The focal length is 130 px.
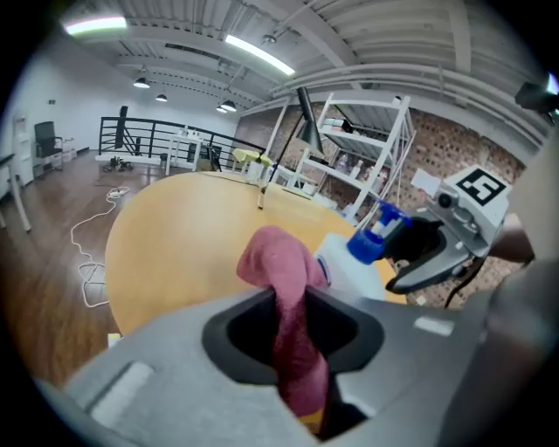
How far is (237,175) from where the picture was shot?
0.707m

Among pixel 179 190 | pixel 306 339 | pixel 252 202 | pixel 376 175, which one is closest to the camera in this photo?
pixel 306 339

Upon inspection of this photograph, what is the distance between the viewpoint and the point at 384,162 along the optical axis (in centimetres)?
125.3

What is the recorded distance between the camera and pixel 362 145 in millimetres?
1163

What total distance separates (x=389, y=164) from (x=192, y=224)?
179.3 cm

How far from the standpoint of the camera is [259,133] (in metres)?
3.831

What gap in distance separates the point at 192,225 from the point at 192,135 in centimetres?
266.9

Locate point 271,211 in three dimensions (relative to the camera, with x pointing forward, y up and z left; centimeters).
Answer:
(45.0, 3.4, 4.9)

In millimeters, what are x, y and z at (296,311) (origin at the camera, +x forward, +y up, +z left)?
(86, -67, -8)

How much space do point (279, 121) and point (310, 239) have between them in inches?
143.13

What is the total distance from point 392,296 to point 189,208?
2.061 ft

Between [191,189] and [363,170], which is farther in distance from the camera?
[363,170]

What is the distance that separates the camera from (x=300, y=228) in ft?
1.468

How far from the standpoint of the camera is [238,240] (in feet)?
0.912

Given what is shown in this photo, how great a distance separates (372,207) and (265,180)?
1400 millimetres

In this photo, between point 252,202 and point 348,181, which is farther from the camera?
point 348,181

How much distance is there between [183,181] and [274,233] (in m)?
0.494

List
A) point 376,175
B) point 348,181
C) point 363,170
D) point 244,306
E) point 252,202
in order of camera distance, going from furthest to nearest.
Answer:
point 363,170 > point 348,181 > point 376,175 > point 252,202 > point 244,306

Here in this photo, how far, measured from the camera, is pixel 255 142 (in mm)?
4024

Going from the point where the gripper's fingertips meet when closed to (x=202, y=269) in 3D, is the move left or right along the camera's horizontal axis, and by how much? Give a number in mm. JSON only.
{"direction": "left", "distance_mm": 142}

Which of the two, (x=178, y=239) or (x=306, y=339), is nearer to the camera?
(x=306, y=339)

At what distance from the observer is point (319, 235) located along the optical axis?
458 mm

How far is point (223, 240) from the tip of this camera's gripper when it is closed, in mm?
204

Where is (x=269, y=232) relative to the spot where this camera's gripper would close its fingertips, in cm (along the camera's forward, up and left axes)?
(1.0, 4.3, 2.3)

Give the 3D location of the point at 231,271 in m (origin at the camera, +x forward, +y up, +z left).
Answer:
(0.206, -0.085, 0.093)

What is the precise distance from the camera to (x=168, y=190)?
316mm

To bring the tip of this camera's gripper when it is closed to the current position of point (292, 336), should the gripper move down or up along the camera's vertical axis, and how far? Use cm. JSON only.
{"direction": "down", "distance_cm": 4.1}
